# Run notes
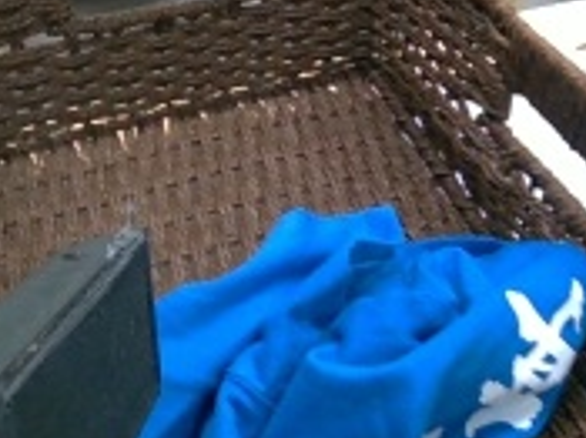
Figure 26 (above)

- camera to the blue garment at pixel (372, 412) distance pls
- Approx. 7.8 inches.
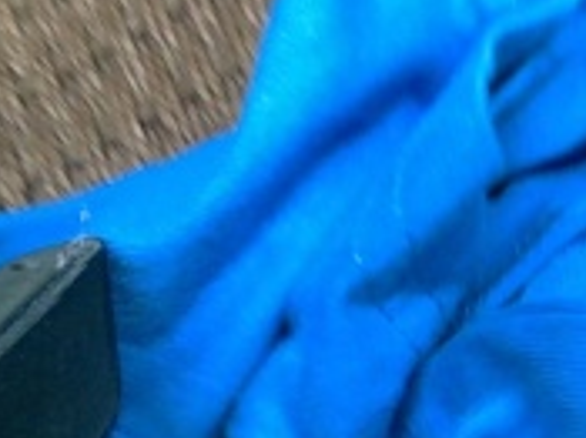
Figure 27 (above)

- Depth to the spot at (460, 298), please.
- Approx. 3.2 inches.
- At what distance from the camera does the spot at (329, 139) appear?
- Approx. 3.6 inches.
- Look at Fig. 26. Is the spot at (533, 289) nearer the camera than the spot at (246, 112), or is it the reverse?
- The spot at (533, 289).
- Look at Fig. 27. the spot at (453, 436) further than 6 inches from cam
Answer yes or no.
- No.
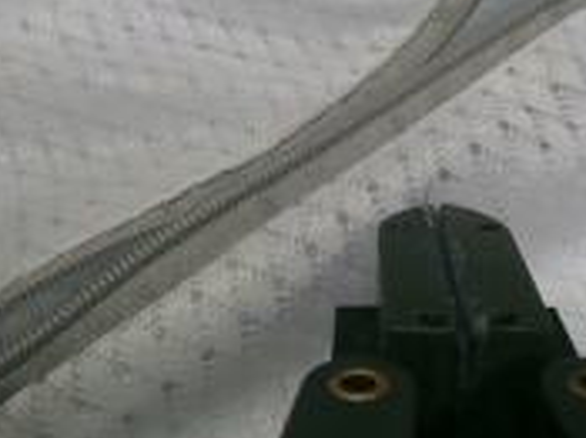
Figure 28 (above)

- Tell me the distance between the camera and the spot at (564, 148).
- Approx. 4.3 inches.
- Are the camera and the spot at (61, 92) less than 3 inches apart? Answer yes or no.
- No.
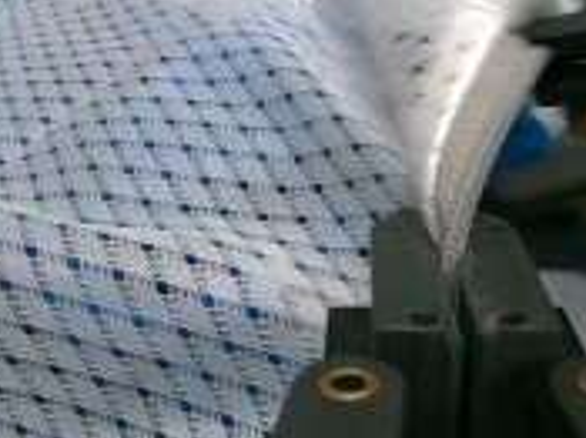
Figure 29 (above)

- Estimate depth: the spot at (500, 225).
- Approx. 4.1 inches.
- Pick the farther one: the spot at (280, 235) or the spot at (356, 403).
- The spot at (280, 235).
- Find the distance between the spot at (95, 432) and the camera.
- Approx. 5.9 inches.
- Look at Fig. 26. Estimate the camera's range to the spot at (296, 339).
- Approx. 8.8 inches.
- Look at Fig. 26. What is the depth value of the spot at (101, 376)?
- Approx. 3.3 inches.
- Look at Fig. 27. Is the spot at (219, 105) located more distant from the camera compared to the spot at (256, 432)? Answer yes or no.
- Yes.
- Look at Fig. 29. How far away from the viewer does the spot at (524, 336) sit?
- Approx. 2.9 inches.
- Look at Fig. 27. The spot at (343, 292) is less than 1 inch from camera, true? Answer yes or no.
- No.
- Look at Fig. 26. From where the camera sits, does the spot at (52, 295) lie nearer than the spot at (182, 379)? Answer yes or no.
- Yes.
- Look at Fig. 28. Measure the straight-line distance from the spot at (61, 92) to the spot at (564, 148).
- Approx. 3.5 inches.
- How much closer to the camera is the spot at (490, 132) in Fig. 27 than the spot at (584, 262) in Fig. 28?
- 1.0 inches.
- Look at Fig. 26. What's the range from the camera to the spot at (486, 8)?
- Approx. 12.2 inches.
